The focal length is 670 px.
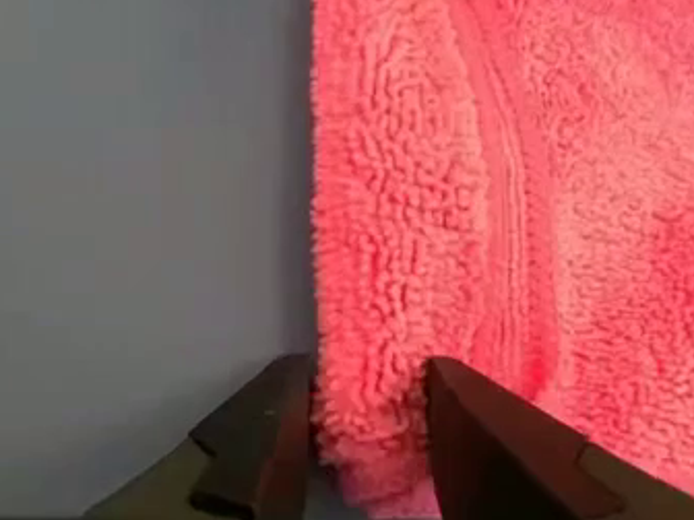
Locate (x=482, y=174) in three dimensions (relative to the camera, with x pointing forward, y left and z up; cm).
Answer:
(12.3, -2.4, 1.5)

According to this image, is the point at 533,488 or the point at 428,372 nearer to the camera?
the point at 533,488

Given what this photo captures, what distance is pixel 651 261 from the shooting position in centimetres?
14.0

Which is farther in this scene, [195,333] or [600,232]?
[600,232]

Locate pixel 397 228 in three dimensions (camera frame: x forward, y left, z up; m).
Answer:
(0.114, -0.008, 0.005)

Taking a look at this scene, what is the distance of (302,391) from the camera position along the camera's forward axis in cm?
9.2

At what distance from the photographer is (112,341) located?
0.092 metres

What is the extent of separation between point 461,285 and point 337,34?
0.051 meters

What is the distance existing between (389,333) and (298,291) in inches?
0.63

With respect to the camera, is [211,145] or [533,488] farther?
[211,145]

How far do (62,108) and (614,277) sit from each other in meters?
0.106

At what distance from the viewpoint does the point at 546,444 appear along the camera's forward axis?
0.074 meters

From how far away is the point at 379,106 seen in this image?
120mm

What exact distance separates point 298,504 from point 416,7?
0.094m

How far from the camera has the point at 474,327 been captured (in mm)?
116

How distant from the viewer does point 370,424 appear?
0.103m

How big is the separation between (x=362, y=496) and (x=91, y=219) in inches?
2.29

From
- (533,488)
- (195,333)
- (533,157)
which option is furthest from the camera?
(533,157)

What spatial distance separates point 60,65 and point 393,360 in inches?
2.72

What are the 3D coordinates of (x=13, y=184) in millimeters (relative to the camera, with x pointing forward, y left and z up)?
(92, 48, 11)

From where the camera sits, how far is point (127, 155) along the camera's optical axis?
0.100 meters

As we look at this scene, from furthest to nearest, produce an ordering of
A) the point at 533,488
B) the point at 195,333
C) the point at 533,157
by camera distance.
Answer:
the point at 533,157
the point at 195,333
the point at 533,488

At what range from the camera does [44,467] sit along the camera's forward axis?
0.277ft
